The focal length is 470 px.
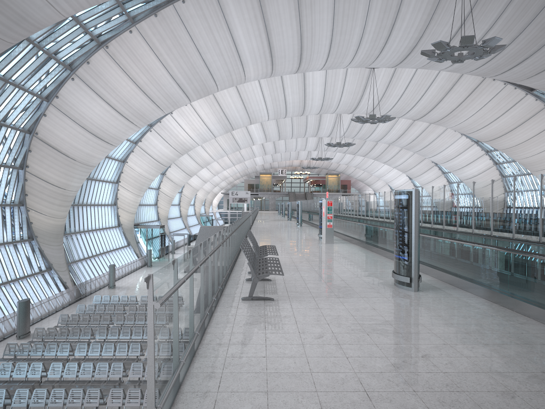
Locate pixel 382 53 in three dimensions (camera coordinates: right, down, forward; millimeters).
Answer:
(7532, -10291, 32191)

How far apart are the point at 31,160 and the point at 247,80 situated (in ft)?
50.2

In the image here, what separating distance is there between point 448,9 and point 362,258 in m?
20.2

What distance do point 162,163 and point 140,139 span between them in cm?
490

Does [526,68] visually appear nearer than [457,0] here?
No

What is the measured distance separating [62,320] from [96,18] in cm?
1542

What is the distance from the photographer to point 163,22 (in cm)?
2574

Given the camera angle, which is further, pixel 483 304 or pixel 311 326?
pixel 483 304

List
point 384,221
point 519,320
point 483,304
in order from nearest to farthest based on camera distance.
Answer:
1. point 519,320
2. point 483,304
3. point 384,221

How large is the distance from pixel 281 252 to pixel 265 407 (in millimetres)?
12117

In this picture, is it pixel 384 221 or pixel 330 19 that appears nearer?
pixel 384 221

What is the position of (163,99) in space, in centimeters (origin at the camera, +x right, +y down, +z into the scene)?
(-720, -692, 3106)

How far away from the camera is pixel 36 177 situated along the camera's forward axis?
1155 inches

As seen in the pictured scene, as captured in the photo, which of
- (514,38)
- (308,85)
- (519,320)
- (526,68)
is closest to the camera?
(519,320)

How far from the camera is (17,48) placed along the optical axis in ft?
70.4

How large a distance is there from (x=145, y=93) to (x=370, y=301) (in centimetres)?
2537

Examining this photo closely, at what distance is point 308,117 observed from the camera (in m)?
63.9

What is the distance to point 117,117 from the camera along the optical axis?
99.3 feet

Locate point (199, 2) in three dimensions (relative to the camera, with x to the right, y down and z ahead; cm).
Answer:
(-390, -1084, 2533)

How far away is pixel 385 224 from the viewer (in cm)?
1970

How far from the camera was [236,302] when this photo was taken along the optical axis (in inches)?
300

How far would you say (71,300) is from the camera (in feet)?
102

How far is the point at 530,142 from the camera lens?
48988 millimetres
